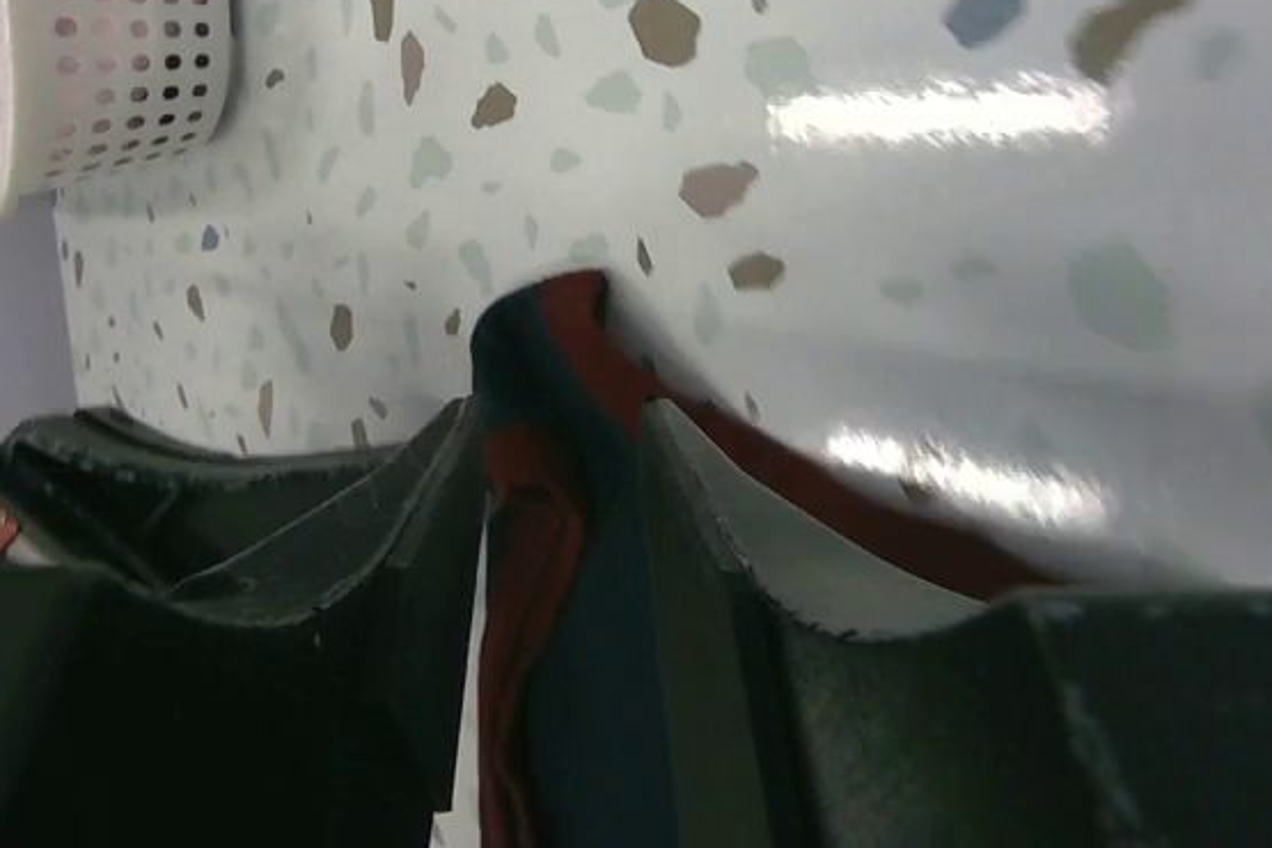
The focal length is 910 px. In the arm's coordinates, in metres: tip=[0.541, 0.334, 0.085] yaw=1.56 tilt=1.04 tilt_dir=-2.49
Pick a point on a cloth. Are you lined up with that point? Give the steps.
Cloth: pixel (574, 734)
Spot straight below the gripper: (781, 368)
Error right in the image ≈ -0.066 m
Error up in the image ≈ -0.116 m
Image right, in the arm's axes = (cos(yaw), sin(yaw)) = (cos(1.56), sin(1.56)) = (0.011, 1.000)
Image up, in the arm's axes = (-sin(yaw), cos(yaw)) = (-1.000, 0.011)
Move = error right * image right + error up * image up = -0.066 * (0.011, 1.000) + (-0.116) * (-1.000, 0.011) = (0.115, -0.067) m
Goal = tip + move = (0.541, 0.334) + (0.115, -0.067) = (0.656, 0.267) m
Distance to move = sqrt(0.115^2 + (-0.067)^2) = 0.133 m
Lined up (within 0.02 m)? 0.133 >= 0.02, so no
